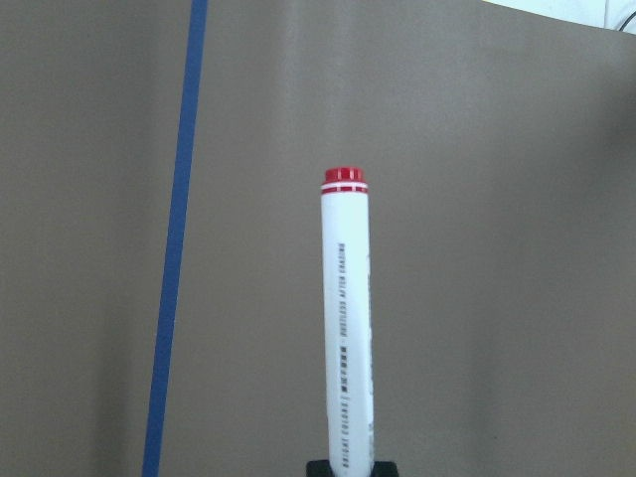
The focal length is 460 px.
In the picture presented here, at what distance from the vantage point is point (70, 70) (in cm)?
28.4

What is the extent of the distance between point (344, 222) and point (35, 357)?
0.246m

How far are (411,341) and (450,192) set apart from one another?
0.369ft

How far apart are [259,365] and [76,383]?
4.49 inches

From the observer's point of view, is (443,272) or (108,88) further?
(443,272)

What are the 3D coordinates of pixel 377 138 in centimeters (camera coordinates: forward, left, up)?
(32.7, -4.2, 7.2)

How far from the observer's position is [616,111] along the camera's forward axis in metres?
0.369

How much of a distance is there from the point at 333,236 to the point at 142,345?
0.686 ft

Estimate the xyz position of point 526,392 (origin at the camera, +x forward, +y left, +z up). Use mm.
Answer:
(353, -159, -116)

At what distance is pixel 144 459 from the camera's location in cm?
29.5

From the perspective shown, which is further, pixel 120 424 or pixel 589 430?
pixel 589 430

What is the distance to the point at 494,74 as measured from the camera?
0.345 m

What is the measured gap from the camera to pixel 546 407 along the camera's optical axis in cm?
35.7

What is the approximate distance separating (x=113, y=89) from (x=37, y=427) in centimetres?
21.5

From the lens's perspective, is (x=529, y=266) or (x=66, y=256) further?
(x=529, y=266)

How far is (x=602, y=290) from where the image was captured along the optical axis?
367 millimetres

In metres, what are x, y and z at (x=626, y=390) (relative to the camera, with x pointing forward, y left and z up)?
(0.373, -0.251, -0.122)

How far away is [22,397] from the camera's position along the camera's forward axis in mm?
280

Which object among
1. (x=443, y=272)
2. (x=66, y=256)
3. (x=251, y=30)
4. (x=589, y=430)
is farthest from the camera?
(x=589, y=430)

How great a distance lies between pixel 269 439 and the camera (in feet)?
1.025

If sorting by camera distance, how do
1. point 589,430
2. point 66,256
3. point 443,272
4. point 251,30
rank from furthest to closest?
point 589,430, point 443,272, point 251,30, point 66,256

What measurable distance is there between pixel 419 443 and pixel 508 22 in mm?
321

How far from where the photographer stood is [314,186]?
1.042 ft
